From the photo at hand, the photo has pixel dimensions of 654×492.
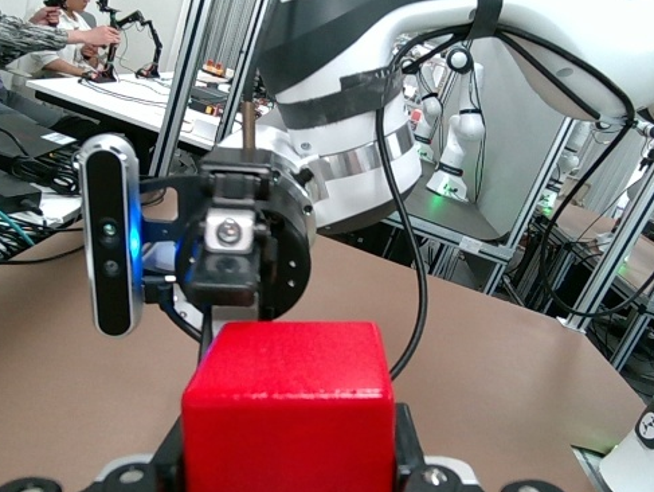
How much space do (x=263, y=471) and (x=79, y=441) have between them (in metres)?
0.494

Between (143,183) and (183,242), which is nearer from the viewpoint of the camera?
(183,242)

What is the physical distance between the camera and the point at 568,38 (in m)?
0.379

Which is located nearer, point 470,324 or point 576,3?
point 576,3

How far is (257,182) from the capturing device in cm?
27.7

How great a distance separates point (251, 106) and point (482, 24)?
0.192m

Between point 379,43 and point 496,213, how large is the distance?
2273 mm

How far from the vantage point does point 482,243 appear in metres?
2.158

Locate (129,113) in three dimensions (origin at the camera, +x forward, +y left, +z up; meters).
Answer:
(2.123, 0.812, 0.545)

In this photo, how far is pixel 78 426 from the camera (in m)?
0.547

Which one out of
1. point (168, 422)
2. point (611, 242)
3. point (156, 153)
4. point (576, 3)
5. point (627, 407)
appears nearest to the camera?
point (576, 3)

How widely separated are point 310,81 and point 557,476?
697 millimetres

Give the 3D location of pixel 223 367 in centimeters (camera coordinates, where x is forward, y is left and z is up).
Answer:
(13.1, 2.6, -3.0)

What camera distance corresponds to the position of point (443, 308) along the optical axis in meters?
1.232

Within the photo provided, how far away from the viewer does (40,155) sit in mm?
1078

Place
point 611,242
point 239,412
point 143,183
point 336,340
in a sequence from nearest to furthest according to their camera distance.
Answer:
1. point 239,412
2. point 336,340
3. point 143,183
4. point 611,242

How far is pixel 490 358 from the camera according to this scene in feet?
3.490

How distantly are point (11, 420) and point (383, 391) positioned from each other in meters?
0.540

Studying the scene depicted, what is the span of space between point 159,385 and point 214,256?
463 millimetres

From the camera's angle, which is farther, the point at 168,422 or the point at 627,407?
the point at 627,407

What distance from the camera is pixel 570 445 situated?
854mm

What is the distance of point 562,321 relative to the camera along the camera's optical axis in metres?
1.448

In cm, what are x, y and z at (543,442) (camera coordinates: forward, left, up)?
(83.5, -34.6, -31.5)
